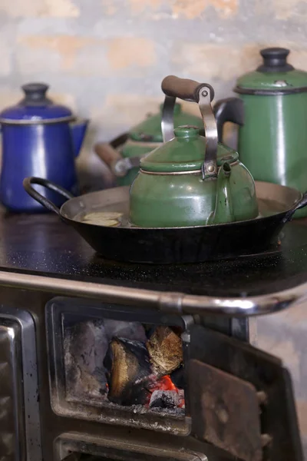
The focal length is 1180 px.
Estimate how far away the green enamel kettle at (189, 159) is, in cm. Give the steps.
Edges: (186, 78), (186, 227)
Physical size ≈ 19.4 cm
Size in the image = 227 - 78 = 149 px
Distance from the camera = focal length * physical size / size in the image = 1180 * 19.4 / 149 = 153.6 cm
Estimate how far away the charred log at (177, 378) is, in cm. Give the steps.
Edges: (181, 365), (181, 389)
Physical size ≈ 3.2 cm
Size in the image = 389 - 365 = 24 px
Distance from the camera = focal length * physical size / size in the image = 1180 * 3.2 / 24 = 157.3 cm
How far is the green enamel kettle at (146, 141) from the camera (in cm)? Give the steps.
Edges: (113, 177), (201, 117)
Physical size ≈ 16.5 cm
Size in the image = sqrt((201 - 113)^2 + (177 - 117)^2) = 107 px
Distance from the camera = focal length * physical size / size in the image = 1180 * 16.5 / 107 = 182.0 cm
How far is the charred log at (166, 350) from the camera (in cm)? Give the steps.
Edges: (164, 325), (164, 375)
Physical size ≈ 6.5 cm
Size in the image = 375 - 325 = 50 px
Distance from the camera = focal length * physical size / size in the image = 1180 * 6.5 / 50 = 153.4 cm
